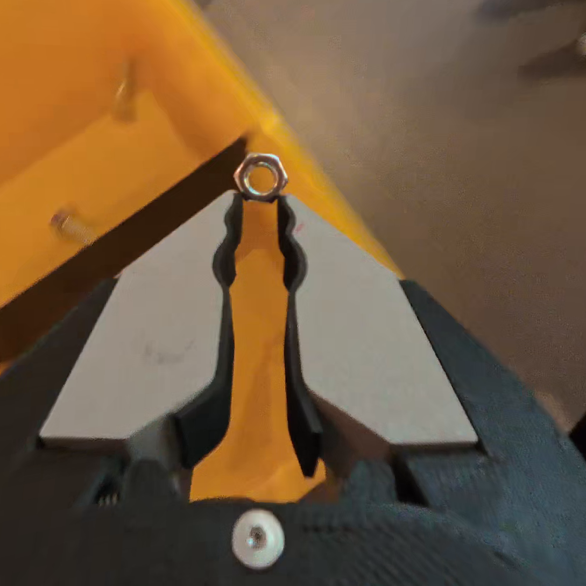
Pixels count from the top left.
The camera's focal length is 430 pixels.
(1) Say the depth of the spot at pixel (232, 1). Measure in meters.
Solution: About 0.279 meters.
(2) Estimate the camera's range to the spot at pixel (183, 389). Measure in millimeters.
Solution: Somewhere near 74 millimeters.
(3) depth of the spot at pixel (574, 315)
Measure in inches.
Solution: Roughly 10.7 inches.
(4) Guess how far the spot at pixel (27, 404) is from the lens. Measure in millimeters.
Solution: I'd say 69 millimeters.
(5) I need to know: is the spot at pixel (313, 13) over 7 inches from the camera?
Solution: Yes
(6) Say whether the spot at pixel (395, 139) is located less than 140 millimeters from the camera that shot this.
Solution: No
